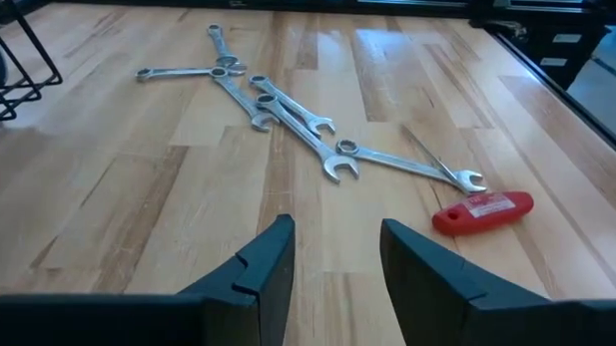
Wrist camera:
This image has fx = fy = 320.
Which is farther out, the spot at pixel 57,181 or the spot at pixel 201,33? the spot at pixel 201,33
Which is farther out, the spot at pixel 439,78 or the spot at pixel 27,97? the spot at pixel 439,78
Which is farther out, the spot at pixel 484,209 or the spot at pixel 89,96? the spot at pixel 89,96
